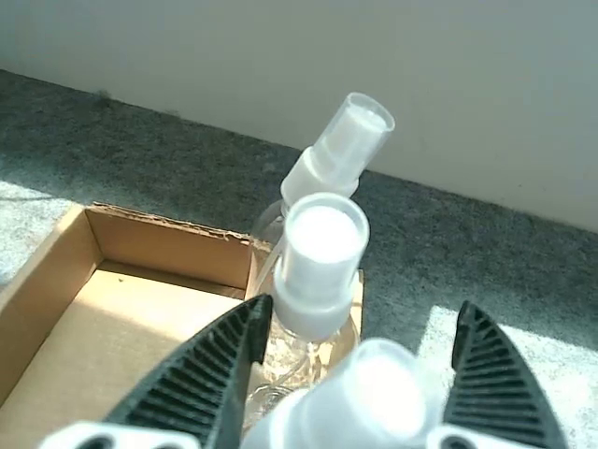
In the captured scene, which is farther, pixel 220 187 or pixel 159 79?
pixel 159 79

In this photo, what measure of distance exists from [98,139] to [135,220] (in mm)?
135

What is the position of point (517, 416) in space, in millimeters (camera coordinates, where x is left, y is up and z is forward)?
(-39, -36, 79)

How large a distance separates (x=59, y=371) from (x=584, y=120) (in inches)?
13.37

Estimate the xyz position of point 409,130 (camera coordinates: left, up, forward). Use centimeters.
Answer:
(-7.5, 7.0, 31.5)

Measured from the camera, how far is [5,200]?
26.6 cm

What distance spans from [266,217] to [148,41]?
0.223 m

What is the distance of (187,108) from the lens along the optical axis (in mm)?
349

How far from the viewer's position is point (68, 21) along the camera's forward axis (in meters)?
0.321

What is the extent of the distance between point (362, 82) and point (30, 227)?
0.767ft

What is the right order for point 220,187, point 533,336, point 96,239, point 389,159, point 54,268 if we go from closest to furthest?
point 54,268
point 96,239
point 533,336
point 220,187
point 389,159

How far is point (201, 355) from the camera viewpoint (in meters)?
0.090

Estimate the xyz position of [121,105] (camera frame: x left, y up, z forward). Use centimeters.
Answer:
(15.8, 10.1, 35.6)

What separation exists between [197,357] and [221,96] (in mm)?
280

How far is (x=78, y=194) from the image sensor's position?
0.916 feet

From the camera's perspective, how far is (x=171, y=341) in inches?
8.56

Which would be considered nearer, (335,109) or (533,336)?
(533,336)

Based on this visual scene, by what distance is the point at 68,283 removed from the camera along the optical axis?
217 mm

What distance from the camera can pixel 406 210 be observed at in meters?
0.318

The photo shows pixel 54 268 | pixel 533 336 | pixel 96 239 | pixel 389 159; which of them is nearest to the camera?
pixel 54 268

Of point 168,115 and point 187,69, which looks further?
point 168,115

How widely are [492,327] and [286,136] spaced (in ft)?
0.877

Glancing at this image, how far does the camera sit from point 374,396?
0.269ft
